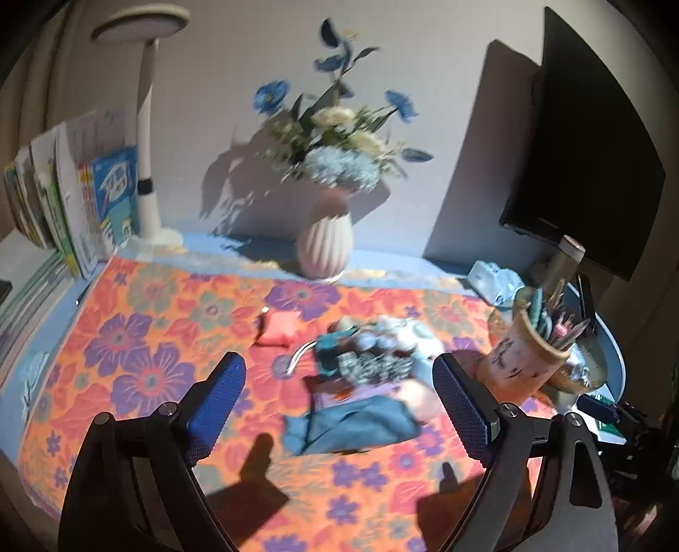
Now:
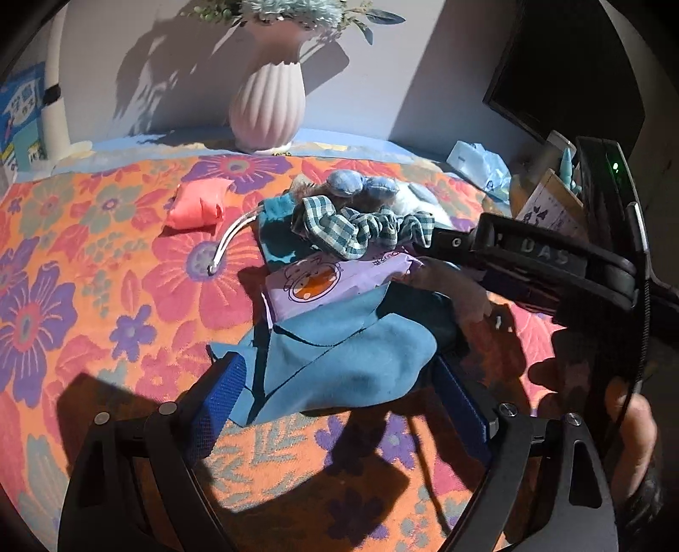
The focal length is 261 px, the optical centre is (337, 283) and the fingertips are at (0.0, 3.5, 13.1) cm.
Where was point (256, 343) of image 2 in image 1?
[307, 417]
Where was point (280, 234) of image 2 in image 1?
[329, 356]
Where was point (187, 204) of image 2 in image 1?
[272, 332]
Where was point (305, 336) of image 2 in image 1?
[332, 416]
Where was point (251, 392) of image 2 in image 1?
[303, 440]
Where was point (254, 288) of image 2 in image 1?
[310, 390]
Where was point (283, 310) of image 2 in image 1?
[324, 404]
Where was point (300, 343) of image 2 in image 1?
[329, 419]
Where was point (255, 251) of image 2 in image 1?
[313, 365]
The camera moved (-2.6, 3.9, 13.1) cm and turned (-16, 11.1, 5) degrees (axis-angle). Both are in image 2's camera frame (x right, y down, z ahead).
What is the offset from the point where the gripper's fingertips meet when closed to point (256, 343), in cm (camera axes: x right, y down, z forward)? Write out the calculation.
Match in image 1: (307, 417)
Lens distortion: too large to triangulate
Estimated depth ≈ 13.1 cm
Right of the camera ≈ -4.3 cm
Down from the camera ≈ 3.1 cm
Offset = (right, down, depth) - fingertips = (-4.3, 3.1, 13.1) - (0.0, 3.5, 13.1) = (-4.3, -0.4, 0.0) cm
Is that point where the fingertips would close? maybe
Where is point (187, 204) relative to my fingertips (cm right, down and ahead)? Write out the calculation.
Match in image 1: (272, 332)
Lens distortion: too large to triangulate
Estimated depth ≈ 15.6 cm
Right of the camera ≈ -10.5 cm
Down from the camera ≈ -5.6 cm
Offset = (right, down, depth) - fingertips = (-10.5, -5.6, 15.6) - (0.0, 3.5, 13.1) = (-10.5, -9.1, 2.5) cm
Is that point where the fingertips would close? no
